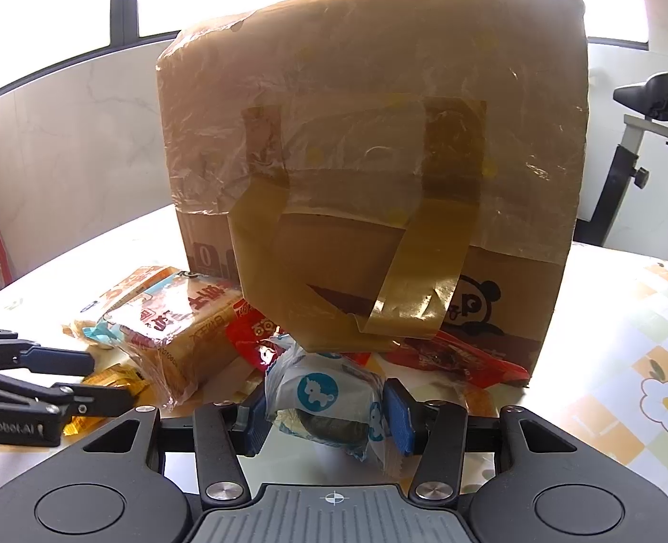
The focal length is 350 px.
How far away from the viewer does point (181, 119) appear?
0.770 ft

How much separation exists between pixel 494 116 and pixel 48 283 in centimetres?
52.2

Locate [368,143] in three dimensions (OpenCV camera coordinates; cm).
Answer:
(1.7, -6.5, 17.2)

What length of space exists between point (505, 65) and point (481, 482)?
184mm

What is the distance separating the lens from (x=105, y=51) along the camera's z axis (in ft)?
3.118

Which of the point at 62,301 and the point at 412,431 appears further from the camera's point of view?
the point at 62,301

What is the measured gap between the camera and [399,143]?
0.164 metres

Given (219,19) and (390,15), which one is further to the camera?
(219,19)

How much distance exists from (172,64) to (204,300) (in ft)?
0.584

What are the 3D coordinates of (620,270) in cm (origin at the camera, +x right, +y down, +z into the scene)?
(34.0, -1.0, 32.6)

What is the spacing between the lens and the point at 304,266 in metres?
0.227

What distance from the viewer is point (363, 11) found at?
0.139 m

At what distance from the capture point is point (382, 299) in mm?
150

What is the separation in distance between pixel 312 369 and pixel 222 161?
170 millimetres

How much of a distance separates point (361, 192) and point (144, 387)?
181 mm

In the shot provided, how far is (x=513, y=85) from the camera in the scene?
127 millimetres

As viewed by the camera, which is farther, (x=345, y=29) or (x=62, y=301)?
(x=62, y=301)

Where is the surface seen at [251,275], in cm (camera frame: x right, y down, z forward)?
(-3.7, 0.1, 15.9)

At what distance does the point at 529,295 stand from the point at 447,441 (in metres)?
0.121

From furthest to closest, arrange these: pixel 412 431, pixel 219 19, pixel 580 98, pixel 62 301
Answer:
pixel 62 301
pixel 219 19
pixel 580 98
pixel 412 431

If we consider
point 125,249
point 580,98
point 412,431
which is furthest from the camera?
point 125,249

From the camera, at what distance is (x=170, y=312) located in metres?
0.216

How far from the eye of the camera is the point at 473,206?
0.159 m
